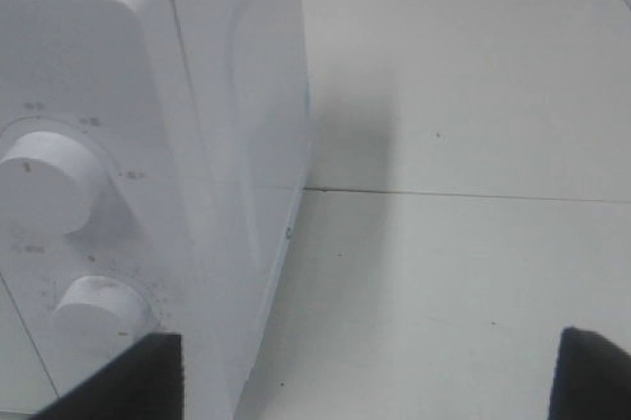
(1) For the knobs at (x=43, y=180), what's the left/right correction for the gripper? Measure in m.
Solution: 0.115 meters left
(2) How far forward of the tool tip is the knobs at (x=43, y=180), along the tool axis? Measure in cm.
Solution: 12.3 centimeters
